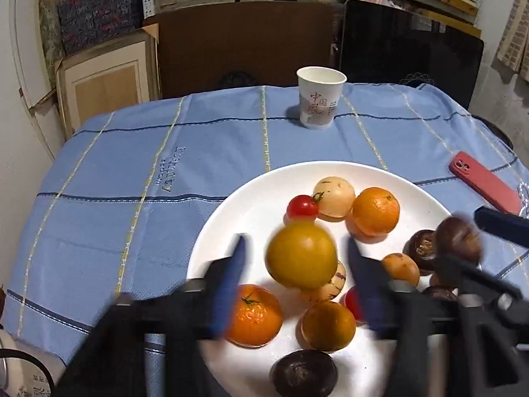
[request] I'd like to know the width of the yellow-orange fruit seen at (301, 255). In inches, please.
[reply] 1.2 in
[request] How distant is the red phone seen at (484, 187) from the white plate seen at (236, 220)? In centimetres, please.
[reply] 35.3 cm
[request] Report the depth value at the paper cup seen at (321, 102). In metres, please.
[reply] 0.330 m
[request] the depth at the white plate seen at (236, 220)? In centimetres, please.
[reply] 20.7 cm
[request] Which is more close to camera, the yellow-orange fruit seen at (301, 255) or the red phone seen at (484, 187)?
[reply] The yellow-orange fruit
